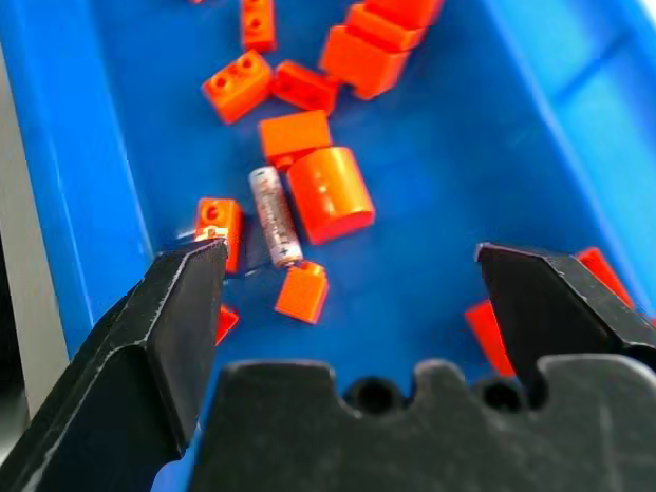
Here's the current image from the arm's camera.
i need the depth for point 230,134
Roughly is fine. 21 cm.
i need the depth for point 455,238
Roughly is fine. 20 cm.
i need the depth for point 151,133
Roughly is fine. 21 cm.
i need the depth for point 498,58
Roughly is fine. 21 cm.
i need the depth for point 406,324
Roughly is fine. 19 cm.
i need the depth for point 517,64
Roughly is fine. 20 cm.
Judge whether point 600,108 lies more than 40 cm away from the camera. No.
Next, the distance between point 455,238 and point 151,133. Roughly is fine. 16 cm.
